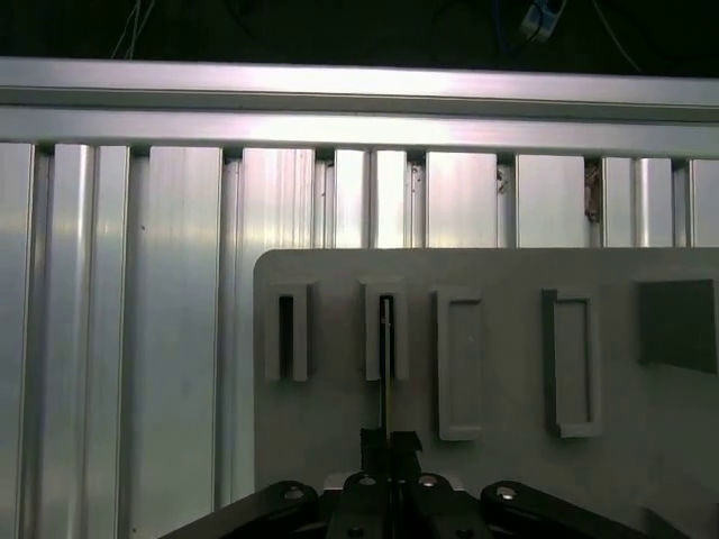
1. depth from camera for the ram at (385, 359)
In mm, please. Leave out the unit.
163
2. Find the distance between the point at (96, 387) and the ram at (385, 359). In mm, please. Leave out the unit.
123
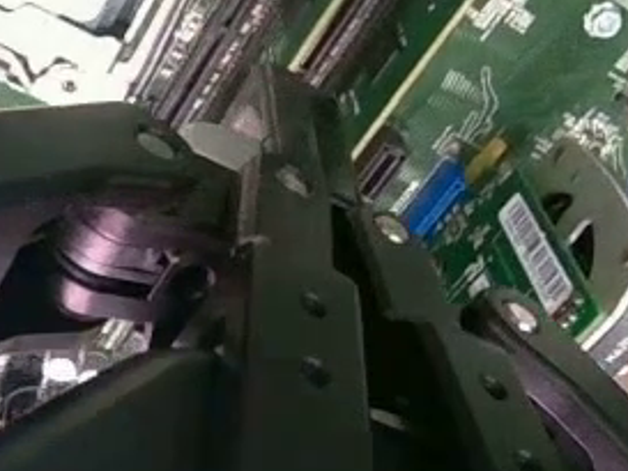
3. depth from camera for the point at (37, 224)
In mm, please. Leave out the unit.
102
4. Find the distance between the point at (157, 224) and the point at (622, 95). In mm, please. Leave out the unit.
142
